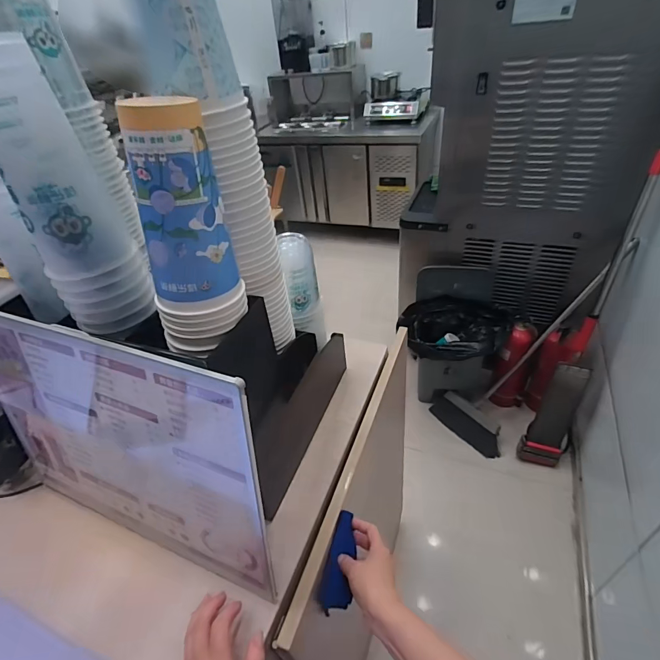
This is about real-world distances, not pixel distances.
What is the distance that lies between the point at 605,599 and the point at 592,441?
44.0 cm

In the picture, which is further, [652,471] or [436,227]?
[436,227]

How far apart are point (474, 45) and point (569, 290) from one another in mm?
801

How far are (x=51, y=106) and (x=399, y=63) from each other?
8.111ft

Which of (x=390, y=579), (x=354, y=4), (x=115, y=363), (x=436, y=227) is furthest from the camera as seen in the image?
(x=354, y=4)

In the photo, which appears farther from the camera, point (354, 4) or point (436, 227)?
point (354, 4)

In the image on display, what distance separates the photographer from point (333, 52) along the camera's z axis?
2285mm

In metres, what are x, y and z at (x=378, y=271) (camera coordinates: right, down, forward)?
(0.300, -0.363, 2.455)

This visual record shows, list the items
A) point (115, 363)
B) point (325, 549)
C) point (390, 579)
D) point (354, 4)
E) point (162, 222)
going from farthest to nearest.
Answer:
point (354, 4) → point (325, 549) → point (390, 579) → point (115, 363) → point (162, 222)

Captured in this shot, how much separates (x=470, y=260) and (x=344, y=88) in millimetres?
1621

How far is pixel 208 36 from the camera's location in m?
0.320

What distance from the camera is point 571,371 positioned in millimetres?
1239

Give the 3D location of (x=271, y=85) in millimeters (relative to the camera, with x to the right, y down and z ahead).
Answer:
(-360, -1518, 2438)

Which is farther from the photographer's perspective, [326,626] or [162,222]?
[326,626]

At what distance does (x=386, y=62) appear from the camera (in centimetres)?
230.1

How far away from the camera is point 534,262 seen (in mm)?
1353

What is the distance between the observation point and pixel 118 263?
15.27 inches

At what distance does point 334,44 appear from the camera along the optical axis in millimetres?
2274

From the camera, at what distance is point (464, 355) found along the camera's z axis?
1345 millimetres

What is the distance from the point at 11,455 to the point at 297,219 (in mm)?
2236

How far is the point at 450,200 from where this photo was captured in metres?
1.359

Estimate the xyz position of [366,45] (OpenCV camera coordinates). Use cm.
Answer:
(21.4, -165.0, 227.7)

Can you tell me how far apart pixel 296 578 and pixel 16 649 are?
5.231 ft
